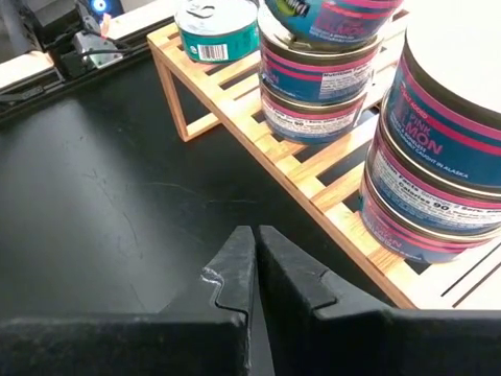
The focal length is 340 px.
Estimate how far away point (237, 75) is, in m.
0.326
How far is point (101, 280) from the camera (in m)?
0.400
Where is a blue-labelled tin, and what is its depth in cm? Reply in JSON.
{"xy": [318, 77], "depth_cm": 21.0}
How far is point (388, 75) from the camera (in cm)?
30.3
